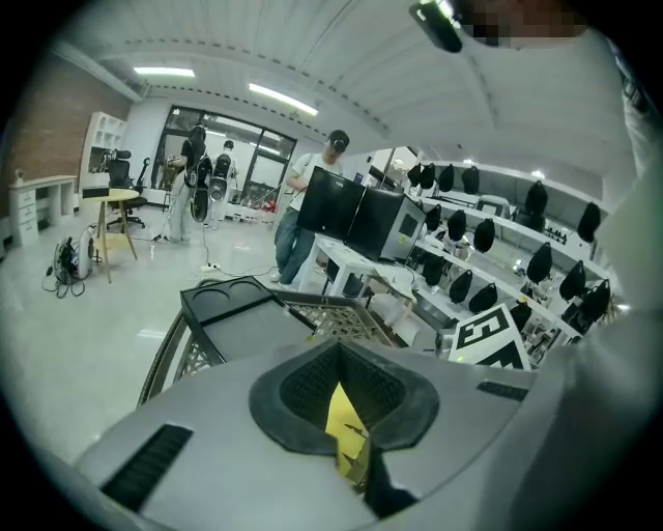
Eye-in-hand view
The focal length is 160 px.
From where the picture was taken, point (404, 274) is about 44 inches away.
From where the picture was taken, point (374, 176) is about 201 inches away.
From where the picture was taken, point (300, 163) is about 51 inches away.
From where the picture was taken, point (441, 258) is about 45 inches away.
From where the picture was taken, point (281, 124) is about 126 inches away.
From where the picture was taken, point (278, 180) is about 156 inches away.
